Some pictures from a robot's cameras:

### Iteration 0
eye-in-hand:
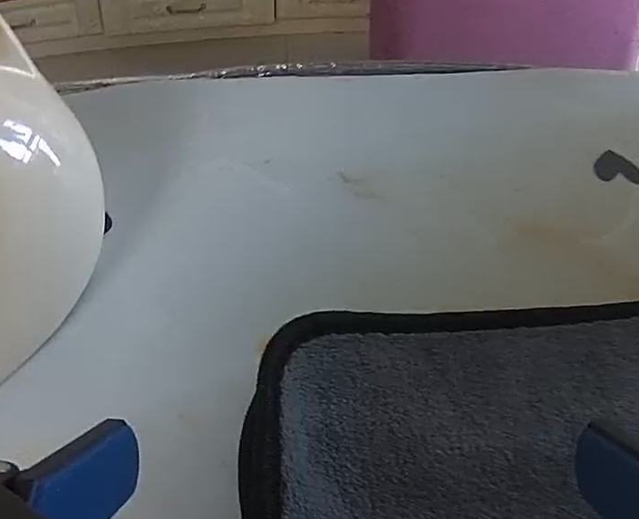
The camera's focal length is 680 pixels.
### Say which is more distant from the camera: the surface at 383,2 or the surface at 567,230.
the surface at 383,2

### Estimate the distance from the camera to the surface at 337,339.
8.7in

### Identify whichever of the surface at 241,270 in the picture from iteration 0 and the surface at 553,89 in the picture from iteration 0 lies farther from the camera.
the surface at 553,89 in the picture from iteration 0

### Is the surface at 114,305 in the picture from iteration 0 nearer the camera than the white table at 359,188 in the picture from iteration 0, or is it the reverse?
the surface at 114,305 in the picture from iteration 0


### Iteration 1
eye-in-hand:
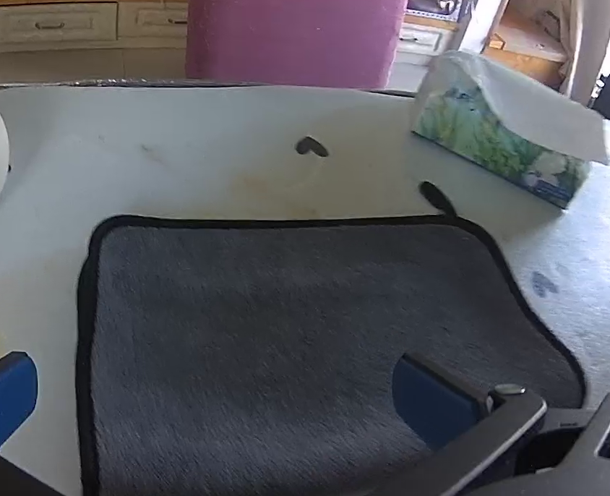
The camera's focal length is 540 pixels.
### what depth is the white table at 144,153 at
15.3in

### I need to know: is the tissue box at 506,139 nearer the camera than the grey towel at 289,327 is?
no


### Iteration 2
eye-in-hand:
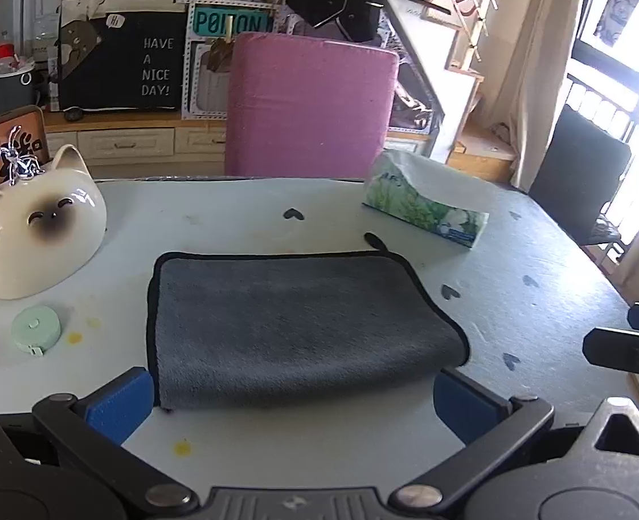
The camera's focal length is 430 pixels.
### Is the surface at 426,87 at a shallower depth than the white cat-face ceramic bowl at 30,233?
no

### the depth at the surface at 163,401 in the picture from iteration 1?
9.8in

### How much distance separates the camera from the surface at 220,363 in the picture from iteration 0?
9.0in

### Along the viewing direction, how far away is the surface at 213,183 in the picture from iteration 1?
15.1in

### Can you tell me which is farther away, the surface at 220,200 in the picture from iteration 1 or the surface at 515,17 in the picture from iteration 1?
the surface at 515,17 in the picture from iteration 1

